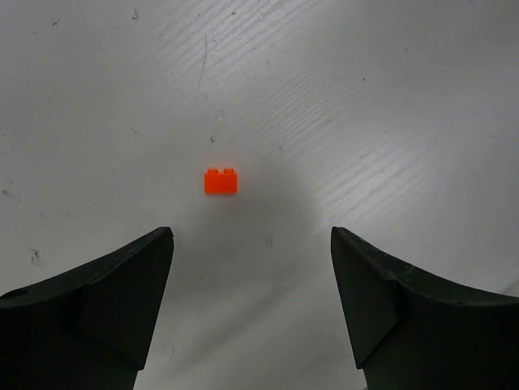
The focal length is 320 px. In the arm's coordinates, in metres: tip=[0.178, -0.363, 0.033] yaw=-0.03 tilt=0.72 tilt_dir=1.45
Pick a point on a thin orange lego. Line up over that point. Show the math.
Thin orange lego: at (219, 183)
Where the gripper would land: (248, 225)
Error right in the picture ≈ -0.014 m
Error up in the picture ≈ 0.023 m
Picture right, in the arm's axes = (cos(yaw), sin(yaw)) = (cos(-0.03), sin(-0.03)) = (1.000, -0.030)
Picture up, in the arm's axes = (-sin(yaw), cos(yaw)) = (0.030, 1.000)
Move = error right * picture right + error up * picture up = -0.014 * (1.000, -0.030) + 0.023 * (0.030, 1.000) = (-0.013, 0.023) m
Goal = tip + move = (0.178, -0.363) + (-0.013, 0.023) = (0.165, -0.340) m
Length of the move = sqrt((-0.013)^2 + 0.023^2) = 0.026 m
Already lined up (within 0.02 m)? 0.026 >= 0.02, so no
